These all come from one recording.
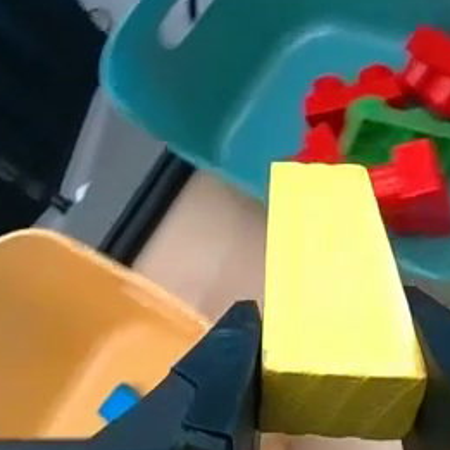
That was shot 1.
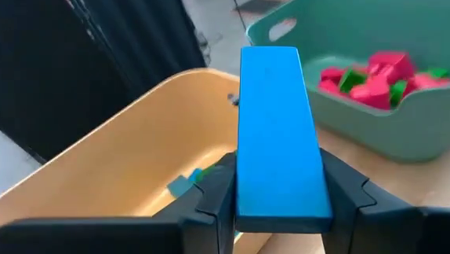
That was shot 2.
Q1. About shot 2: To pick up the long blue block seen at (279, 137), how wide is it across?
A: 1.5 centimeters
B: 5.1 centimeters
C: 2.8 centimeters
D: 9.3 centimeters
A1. C

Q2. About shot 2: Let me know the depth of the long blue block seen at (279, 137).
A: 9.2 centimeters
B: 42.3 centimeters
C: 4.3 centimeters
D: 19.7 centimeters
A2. A

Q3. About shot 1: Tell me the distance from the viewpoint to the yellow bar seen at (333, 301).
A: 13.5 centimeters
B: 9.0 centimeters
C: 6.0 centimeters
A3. B

